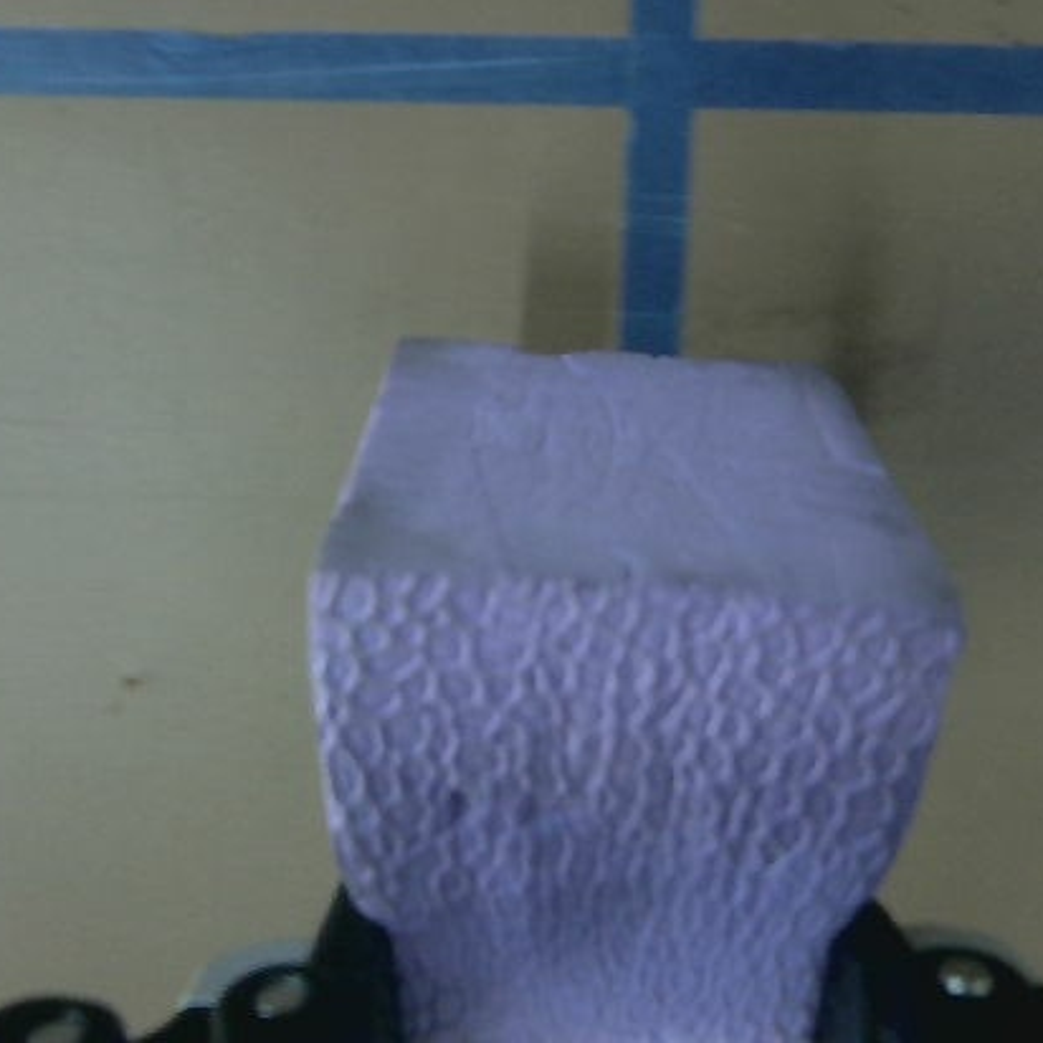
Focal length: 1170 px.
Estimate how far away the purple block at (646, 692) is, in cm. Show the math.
True size: about 6.0 cm
Opposite edges: (317, 692), (943, 692)
Size in pixels = 943 - 317 = 626 px
Depth = focal length * true size / size in pixels = 1170 * 6.0 / 626 = 11.2 cm
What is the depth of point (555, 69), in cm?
17.6
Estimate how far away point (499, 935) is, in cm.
12.3
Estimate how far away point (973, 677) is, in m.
0.206
